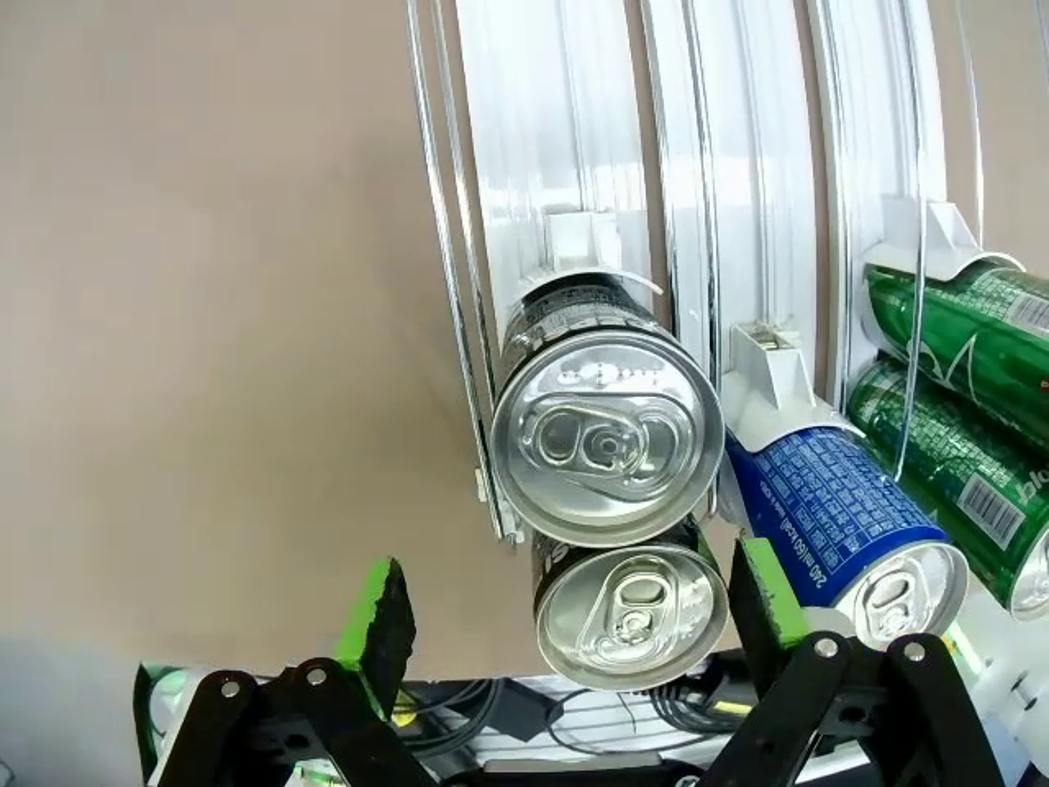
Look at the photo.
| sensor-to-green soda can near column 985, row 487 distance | 15 cm. |
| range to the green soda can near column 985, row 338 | 15 cm. |
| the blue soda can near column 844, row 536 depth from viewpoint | 14 cm. |
